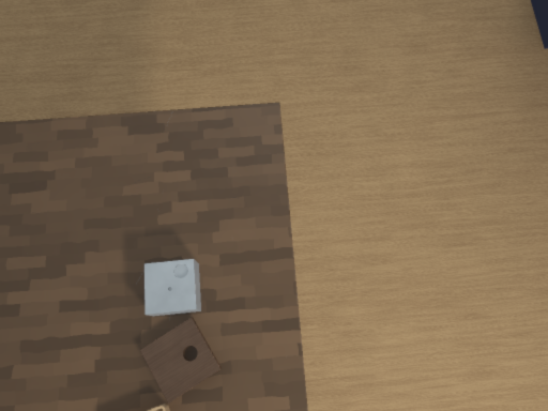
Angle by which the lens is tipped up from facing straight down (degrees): 16
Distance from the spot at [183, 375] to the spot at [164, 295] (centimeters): 13.8
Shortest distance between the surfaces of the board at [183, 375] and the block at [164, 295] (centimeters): 1.0
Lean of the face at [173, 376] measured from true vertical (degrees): 90
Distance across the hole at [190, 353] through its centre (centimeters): 2.5
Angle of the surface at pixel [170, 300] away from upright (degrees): 90
